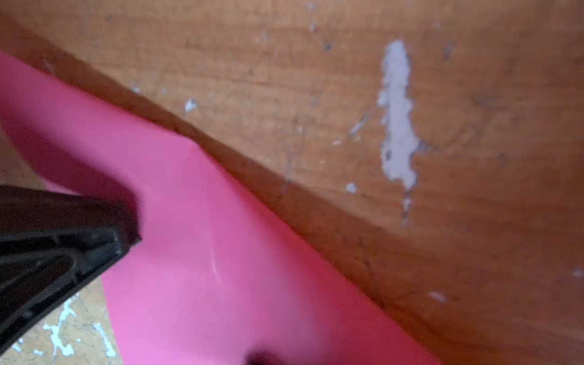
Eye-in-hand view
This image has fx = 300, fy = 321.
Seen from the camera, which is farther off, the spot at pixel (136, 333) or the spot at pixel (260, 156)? the spot at pixel (136, 333)
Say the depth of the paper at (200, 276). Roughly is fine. 0.09 m
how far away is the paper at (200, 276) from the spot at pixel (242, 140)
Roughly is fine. 0.04 m
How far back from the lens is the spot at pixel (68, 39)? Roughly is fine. 0.08 m
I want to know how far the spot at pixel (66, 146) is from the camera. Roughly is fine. 0.09 m
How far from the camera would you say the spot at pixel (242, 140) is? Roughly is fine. 0.08 m
